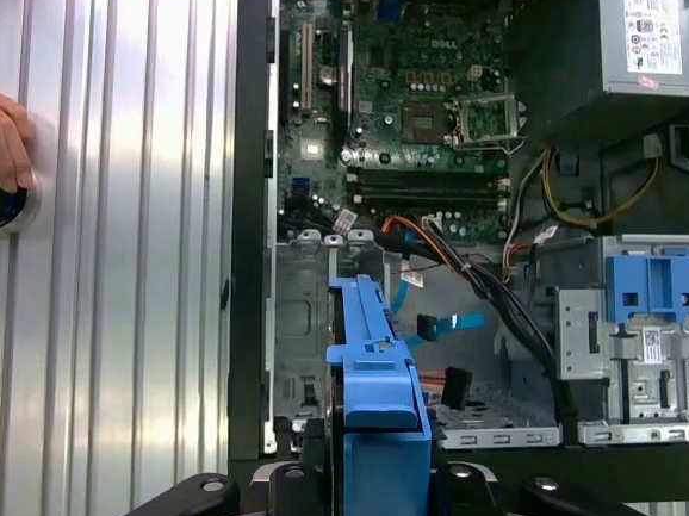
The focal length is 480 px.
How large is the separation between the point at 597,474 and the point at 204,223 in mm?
382

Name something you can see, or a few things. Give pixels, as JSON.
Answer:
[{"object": "flat blue cable", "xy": [454, 323]}]

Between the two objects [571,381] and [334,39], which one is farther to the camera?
[334,39]

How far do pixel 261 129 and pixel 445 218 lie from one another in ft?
0.744

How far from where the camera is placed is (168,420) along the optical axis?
0.445m

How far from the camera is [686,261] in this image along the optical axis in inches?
12.70

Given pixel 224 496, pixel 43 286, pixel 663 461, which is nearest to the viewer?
pixel 224 496

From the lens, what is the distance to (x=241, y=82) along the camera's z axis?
29.6 centimetres

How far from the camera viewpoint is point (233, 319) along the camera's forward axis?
0.936 feet

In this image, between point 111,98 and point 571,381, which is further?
point 111,98

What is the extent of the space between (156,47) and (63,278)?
0.246 metres

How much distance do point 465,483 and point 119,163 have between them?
0.451 metres

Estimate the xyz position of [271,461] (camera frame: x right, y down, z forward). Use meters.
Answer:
(-0.044, 0.124, 0.285)

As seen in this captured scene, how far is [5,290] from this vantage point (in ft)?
1.435

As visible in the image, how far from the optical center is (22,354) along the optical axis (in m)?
0.435

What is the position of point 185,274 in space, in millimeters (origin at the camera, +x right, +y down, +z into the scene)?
(-155, 16, 457)

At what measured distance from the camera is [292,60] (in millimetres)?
459

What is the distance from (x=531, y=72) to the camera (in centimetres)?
44.4
